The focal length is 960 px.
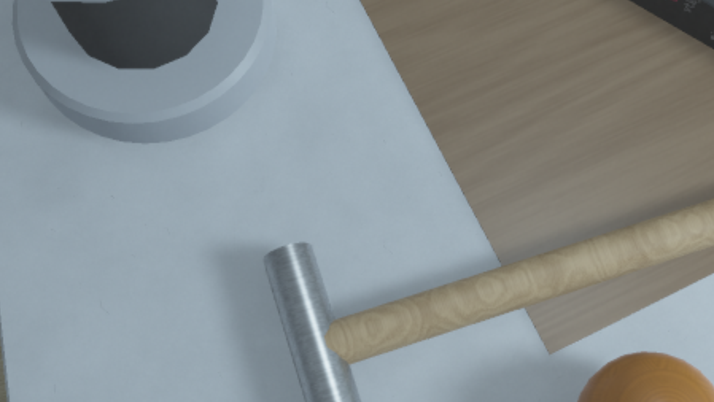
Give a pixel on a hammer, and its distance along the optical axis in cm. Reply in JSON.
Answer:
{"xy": [514, 286], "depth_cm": 49.4}

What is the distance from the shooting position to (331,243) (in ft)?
1.75

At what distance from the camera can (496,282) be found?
495 mm

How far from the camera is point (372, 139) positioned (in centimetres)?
55.3

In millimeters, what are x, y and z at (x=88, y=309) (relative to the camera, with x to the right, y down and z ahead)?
(-142, 58, 524)

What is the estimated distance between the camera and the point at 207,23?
53.3 centimetres

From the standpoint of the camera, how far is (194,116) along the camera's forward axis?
53.4 centimetres

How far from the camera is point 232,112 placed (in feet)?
1.82

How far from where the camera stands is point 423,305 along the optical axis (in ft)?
1.61

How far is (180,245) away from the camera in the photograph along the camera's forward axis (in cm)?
53.4

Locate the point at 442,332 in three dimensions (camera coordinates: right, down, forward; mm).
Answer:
(45, 69, 497)
